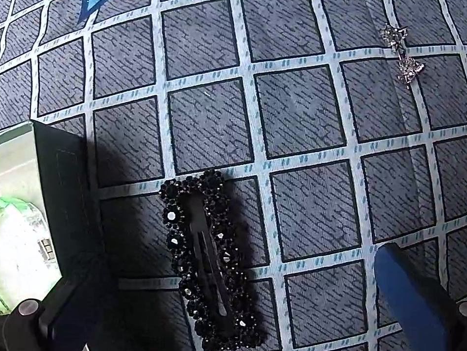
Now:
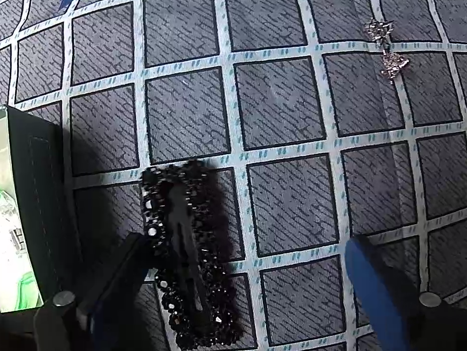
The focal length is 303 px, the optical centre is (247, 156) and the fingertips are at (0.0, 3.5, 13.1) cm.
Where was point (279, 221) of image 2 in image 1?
[303, 227]
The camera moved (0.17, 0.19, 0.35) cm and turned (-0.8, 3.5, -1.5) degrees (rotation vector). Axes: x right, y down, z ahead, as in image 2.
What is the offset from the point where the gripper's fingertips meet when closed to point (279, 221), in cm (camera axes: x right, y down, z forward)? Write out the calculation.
Match in image 1: (303, 227)
Lens distortion: small
With the camera's turn undone = (303, 227) rotated by (0.8, -3.5, 1.5) degrees = (282, 223)
Shift in x = 282 - 279 = 3 px, too small to triangulate
Estimated depth ≈ 12.2 cm
Right of the camera = (x - centre x) · depth / focal length = (279 - 247) · 12.2 / 303 = 1.3 cm
Down from the camera = (y - centre y) · depth / focal length = (221 - 156) · 12.2 / 303 = 2.6 cm
From the fingertips = (right, down, depth) - fingertips = (1.3, 2.6, 12.2) - (0.0, 3.5, 13.1) = (1.3, -0.9, -0.9) cm
Is that point where the fingertips would close? maybe
